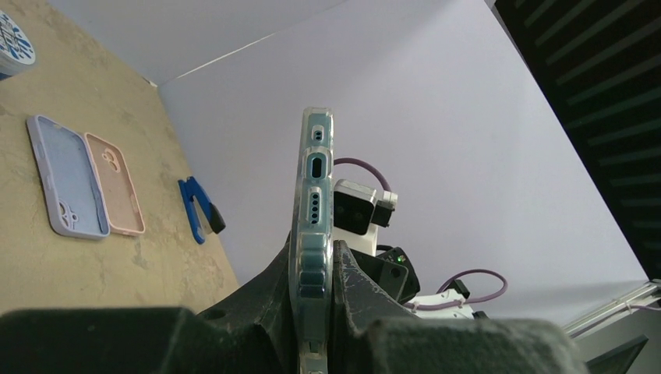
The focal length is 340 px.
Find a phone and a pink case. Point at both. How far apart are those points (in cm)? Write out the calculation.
Phone: at (310, 239), depth ≈ 9.4 cm
Pink case: at (125, 214), depth ≈ 47.3 cm
Gap across the image ≈ 29.3 cm
Depth gap = 47.3 − 9.4 = 37.9 cm
Distance = √(gap across the image² + depth gap²) = √(29.3² + 37.9²) = 47.9 cm
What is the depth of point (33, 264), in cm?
30.5
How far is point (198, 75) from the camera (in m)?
0.908
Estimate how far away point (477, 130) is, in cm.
87.8
